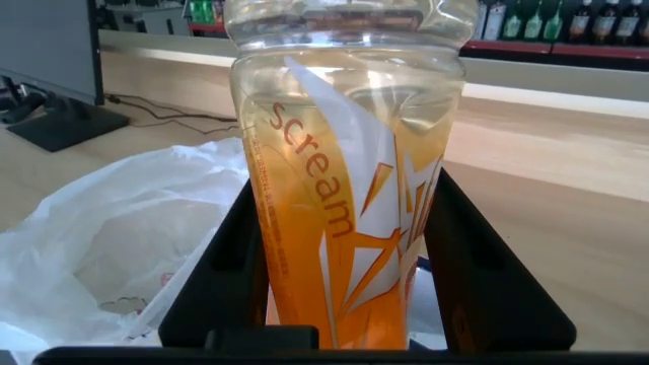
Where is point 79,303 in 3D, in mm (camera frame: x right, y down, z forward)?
(-237, 118, 321)

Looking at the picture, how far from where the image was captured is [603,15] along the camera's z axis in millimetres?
1390

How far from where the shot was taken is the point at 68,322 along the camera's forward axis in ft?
0.988

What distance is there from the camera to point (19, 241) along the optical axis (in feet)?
1.120

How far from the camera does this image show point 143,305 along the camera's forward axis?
31.0 cm

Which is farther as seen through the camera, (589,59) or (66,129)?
(589,59)

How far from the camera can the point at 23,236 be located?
1.135ft

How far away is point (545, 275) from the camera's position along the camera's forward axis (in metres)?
0.341

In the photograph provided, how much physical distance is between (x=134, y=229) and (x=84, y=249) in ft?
0.179

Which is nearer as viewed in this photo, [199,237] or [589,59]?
[199,237]

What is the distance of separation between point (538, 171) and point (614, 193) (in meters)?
0.096

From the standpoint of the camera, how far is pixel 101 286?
339 millimetres

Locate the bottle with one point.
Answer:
[345, 203]

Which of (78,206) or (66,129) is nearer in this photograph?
(78,206)

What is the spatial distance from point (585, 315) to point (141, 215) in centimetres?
50.4

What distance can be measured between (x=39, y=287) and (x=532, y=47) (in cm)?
190.9

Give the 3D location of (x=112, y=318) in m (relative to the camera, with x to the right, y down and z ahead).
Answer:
(-0.193, 0.126, 0.303)

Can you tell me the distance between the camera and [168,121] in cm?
75.0
